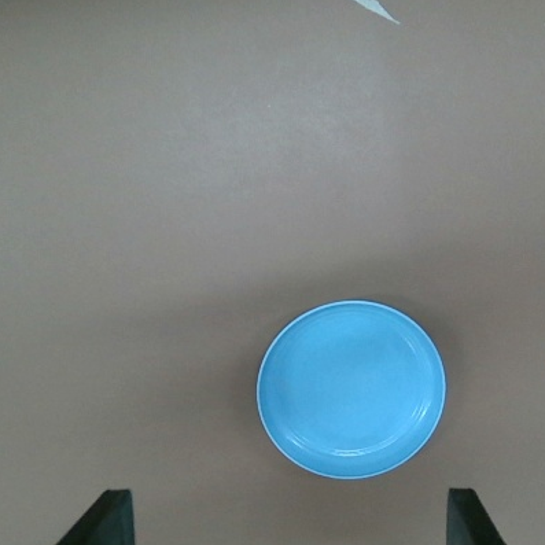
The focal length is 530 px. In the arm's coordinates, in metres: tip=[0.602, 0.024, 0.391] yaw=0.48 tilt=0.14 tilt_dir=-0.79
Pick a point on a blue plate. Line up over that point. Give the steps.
Blue plate: at (352, 389)
Spot straight below the gripper: (298, 274)
Offset right in the image ≈ 0.054 m
Offset up in the image ≈ -0.126 m
Image right, in the arm's axes = (cos(yaw), sin(yaw)) = (cos(0.48), sin(0.48)) = (0.887, 0.462)
Image up, in the arm's axes = (-sin(yaw), cos(yaw)) = (-0.462, 0.887)
Move = offset right × image right + offset up × image up = 0.054 × (0.887, 0.462) + (-0.126) × (-0.462, 0.887) = (0.106, -0.087) m
Target = tip + move = (0.602, 0.024) + (0.106, -0.087) = (0.708, -0.063) m
Distance to move = √(0.106² + (-0.087)²) = 0.137 m
Lined up to begin with (within 0.02 m)? 0.137 ≥ 0.02, so no
